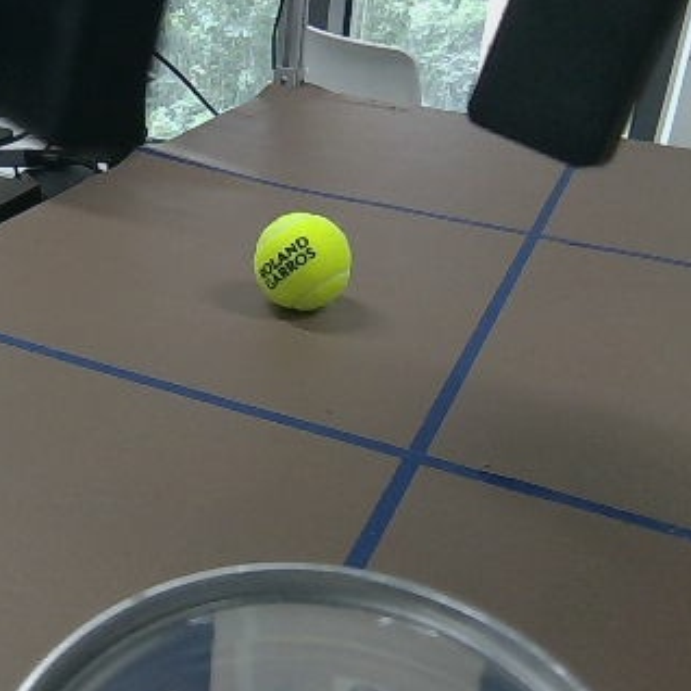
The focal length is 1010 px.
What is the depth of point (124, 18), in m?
0.161
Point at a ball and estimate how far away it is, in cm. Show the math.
Pixel: (300, 250)
Opposite edges: (255, 260), (350, 260)
Size in the image = 350 − 255 = 95 px
Actual size ≈ 6.6 cm
Distance = focal length × actual size ÷ size in the image = 1010 × 6.6 ÷ 95 = 70.2 cm
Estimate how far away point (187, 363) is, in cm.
64.1
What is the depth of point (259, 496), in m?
0.520
